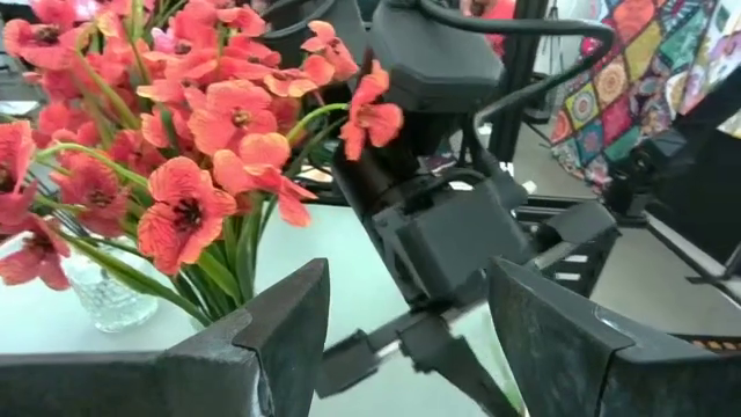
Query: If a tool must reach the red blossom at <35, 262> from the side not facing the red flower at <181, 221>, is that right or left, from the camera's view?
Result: left
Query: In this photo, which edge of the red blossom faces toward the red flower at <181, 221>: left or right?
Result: right
